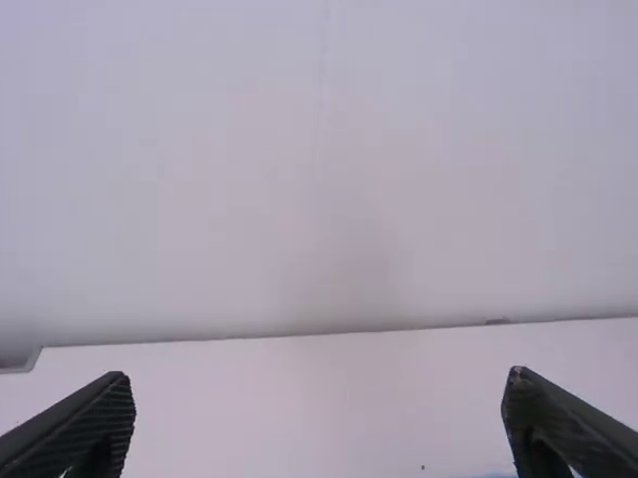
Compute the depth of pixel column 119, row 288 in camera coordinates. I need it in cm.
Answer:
44.7 cm
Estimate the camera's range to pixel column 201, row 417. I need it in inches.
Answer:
16.1 in
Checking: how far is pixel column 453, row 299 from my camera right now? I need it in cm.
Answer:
52.3 cm
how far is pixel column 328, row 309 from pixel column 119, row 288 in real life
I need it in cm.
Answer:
23.3 cm
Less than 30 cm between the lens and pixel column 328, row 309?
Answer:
No
